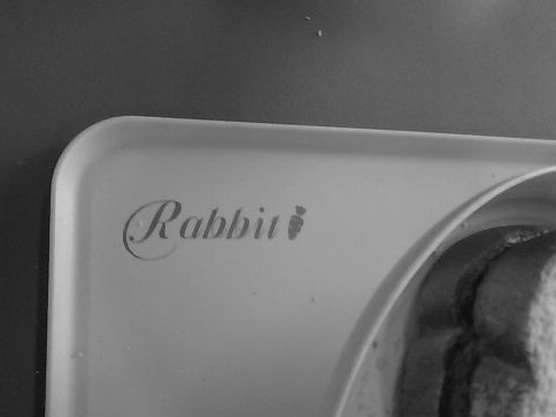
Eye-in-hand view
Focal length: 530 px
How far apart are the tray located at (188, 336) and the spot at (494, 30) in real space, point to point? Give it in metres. 0.261 m
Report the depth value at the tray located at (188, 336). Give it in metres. 0.246 m
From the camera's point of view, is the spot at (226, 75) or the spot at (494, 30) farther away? the spot at (494, 30)
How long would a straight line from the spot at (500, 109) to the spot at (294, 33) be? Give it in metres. 0.133 m
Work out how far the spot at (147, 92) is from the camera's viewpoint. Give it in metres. 0.262 m
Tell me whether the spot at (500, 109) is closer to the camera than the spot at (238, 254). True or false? false
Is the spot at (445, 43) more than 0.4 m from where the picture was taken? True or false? false
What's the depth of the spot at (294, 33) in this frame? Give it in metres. 0.293 m
